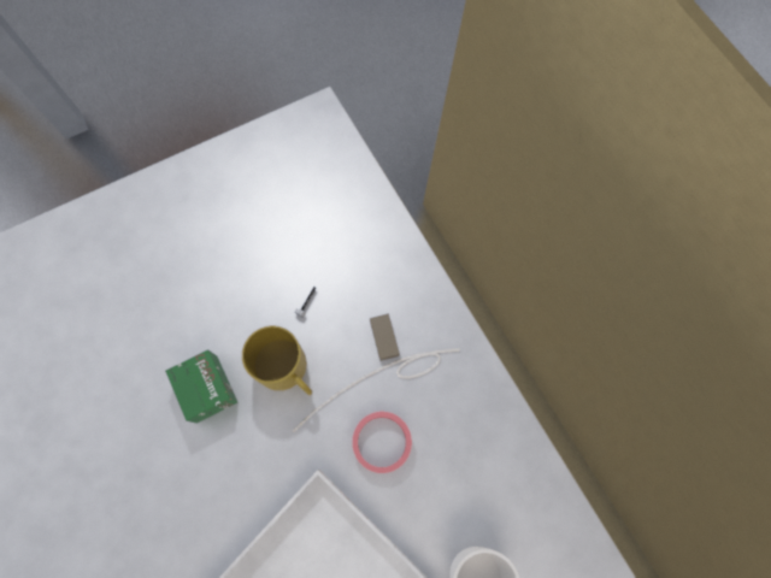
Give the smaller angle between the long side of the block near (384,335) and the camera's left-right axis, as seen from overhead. 75 deg.
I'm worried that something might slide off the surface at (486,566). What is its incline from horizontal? 0 deg.
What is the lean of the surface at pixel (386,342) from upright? 90 deg.
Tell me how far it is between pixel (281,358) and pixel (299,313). 79mm.
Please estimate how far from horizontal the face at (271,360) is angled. 0 deg.
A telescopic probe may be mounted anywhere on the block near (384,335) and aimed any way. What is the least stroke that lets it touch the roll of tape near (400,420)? 83mm.
